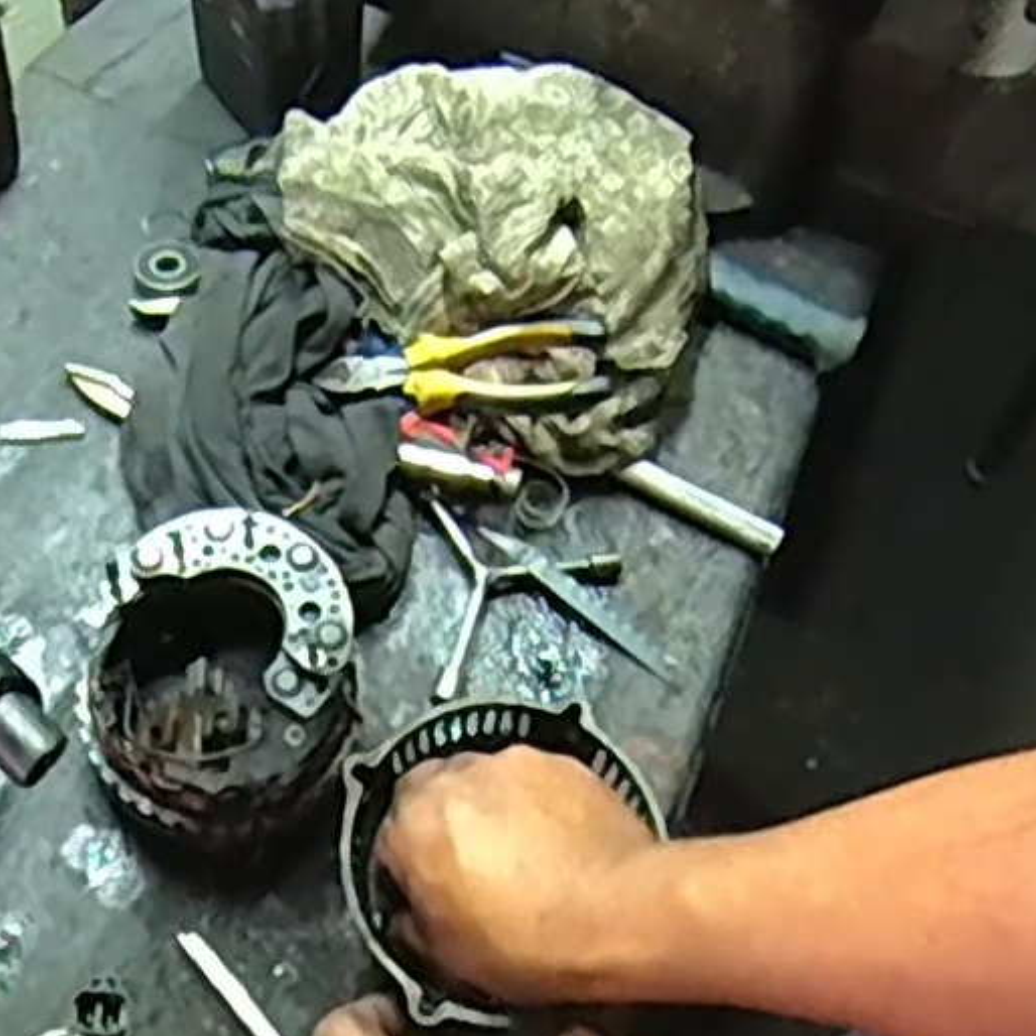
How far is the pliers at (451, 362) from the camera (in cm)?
71.3
